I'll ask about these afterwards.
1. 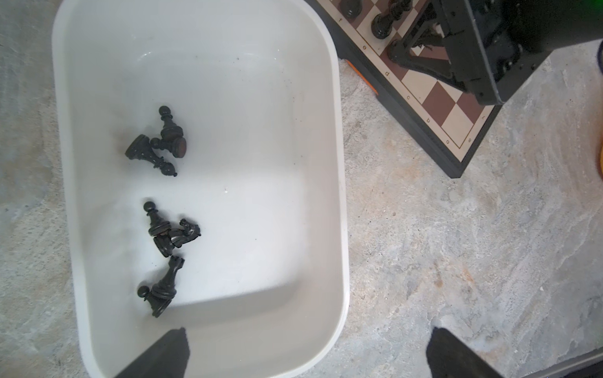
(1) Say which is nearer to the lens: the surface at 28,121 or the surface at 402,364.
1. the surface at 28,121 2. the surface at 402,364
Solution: 1. the surface at 28,121
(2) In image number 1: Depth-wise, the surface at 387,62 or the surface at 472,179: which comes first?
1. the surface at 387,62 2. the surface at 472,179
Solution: 1. the surface at 387,62
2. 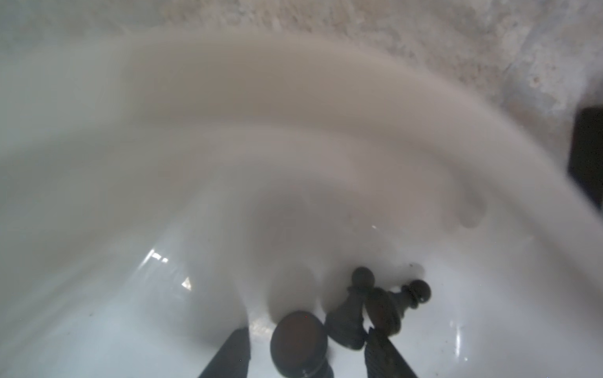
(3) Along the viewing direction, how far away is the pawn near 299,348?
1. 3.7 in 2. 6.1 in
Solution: 1. 3.7 in
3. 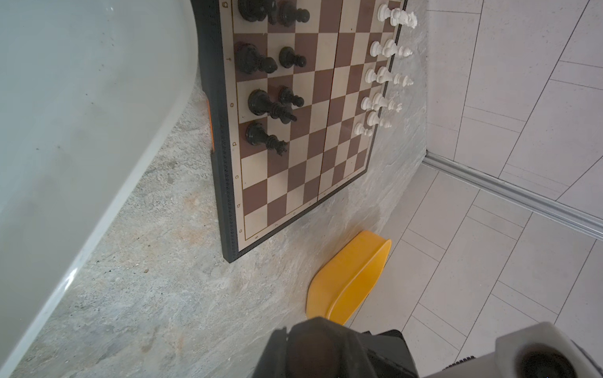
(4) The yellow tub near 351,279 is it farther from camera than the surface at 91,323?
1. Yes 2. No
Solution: 1. Yes
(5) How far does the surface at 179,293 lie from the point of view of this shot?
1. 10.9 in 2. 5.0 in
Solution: 1. 10.9 in
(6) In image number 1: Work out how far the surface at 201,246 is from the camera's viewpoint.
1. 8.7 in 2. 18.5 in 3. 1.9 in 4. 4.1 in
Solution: 1. 8.7 in
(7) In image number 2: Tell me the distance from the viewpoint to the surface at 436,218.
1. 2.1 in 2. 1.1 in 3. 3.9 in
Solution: 3. 3.9 in
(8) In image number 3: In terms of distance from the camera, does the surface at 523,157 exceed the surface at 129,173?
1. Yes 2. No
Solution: 1. Yes
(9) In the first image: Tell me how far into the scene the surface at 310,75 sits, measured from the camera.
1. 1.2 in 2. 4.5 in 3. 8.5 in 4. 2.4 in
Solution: 3. 8.5 in
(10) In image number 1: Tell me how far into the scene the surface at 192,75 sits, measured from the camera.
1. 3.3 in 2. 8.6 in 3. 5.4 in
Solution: 2. 8.6 in
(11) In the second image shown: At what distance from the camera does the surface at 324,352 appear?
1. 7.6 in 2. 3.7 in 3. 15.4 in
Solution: 2. 3.7 in
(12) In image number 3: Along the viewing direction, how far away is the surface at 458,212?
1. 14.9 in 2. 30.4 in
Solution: 2. 30.4 in
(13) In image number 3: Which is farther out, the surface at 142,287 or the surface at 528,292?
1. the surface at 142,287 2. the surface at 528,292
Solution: 2. the surface at 528,292
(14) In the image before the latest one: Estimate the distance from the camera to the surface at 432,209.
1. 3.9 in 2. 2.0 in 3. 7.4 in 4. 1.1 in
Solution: 1. 3.9 in
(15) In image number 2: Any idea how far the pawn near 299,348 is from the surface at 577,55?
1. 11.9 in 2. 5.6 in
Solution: 2. 5.6 in
